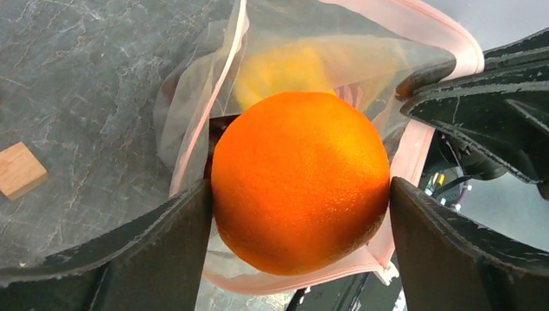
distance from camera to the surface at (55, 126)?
Estimated at 33.2 cm.

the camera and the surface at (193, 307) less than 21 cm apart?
yes

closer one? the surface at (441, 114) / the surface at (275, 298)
The surface at (441, 114), I think.

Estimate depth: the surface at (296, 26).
It's roughly 15.4 cm from the lens.

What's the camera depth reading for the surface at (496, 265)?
It's roughly 6.4 cm from the lens.

